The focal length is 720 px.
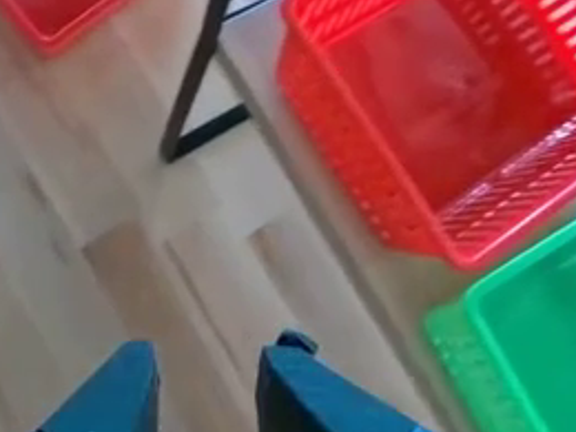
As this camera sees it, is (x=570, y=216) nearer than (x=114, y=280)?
Yes

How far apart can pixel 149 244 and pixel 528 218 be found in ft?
0.76

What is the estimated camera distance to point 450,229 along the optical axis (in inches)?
11.74

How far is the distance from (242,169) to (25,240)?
143 mm

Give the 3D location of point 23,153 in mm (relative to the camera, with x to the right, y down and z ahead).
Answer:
(-158, -38, 412)

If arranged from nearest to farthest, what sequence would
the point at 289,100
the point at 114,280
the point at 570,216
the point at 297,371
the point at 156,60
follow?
1. the point at 297,371
2. the point at 289,100
3. the point at 570,216
4. the point at 114,280
5. the point at 156,60

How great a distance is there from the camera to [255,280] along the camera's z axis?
17.57 inches

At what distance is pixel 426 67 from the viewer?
1.104 feet

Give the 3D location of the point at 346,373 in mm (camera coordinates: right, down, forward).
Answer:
(34, 97, 455)

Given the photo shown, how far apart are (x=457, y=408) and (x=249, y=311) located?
163 mm

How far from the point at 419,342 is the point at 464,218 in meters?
0.05

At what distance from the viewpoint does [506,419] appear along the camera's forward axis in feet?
0.93

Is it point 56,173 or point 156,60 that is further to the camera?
point 156,60

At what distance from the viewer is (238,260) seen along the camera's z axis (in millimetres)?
445

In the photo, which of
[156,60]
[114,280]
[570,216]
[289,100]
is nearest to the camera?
[289,100]

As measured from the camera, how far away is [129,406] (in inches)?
3.03

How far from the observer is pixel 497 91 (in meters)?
0.35

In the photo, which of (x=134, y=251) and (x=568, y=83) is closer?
(x=568, y=83)

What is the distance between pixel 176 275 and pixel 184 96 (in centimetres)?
11.8

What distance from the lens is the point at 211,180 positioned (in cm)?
45.1

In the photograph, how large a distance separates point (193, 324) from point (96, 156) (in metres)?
0.12

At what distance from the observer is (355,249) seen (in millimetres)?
308

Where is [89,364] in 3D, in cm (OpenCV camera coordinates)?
(-11.4, 8.6, 39.9)
